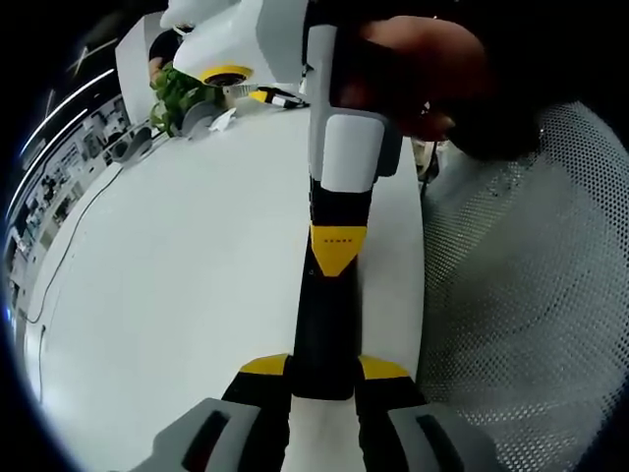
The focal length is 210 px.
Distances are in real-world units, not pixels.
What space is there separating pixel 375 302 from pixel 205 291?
0.130 meters

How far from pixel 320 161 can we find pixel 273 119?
1.359 ft

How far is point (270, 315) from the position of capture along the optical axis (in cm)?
13.4

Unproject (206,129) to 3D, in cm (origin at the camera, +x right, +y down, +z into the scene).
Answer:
(-28.9, -29.9, 38.3)

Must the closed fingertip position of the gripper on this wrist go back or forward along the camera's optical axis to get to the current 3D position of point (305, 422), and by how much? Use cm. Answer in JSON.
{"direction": "back", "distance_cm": 3.2}

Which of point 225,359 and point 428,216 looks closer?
point 225,359

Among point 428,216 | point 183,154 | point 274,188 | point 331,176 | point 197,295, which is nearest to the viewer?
point 331,176

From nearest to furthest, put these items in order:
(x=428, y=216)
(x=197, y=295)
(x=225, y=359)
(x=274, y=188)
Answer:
(x=225, y=359)
(x=197, y=295)
(x=428, y=216)
(x=274, y=188)

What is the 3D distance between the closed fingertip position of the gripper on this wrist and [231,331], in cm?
6.2

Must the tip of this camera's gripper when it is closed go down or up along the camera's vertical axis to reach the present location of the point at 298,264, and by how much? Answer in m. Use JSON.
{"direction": "up", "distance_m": 0.041}

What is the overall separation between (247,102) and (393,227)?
59.0cm

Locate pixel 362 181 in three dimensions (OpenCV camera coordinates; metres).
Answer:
(0.014, -0.026, 0.073)

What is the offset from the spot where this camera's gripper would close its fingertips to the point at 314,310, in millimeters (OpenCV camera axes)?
(-4, -13, 4)

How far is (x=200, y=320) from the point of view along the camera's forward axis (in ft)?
0.424

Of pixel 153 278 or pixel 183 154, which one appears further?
pixel 183 154

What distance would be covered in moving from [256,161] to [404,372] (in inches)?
11.26

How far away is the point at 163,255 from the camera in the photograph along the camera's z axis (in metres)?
0.165

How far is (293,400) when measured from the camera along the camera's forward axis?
10.1 cm

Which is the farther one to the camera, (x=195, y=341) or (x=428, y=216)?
(x=428, y=216)

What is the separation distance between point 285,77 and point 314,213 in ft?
0.311

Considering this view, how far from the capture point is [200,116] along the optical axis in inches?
13.80

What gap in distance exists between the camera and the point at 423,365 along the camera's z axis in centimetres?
11.6

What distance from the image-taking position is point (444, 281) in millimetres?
137

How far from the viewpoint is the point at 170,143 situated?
1.253 ft

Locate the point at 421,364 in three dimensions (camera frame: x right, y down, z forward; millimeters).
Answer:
(66, 78, 117)

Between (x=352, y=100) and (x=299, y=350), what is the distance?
0.126m

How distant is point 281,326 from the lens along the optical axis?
0.130 metres
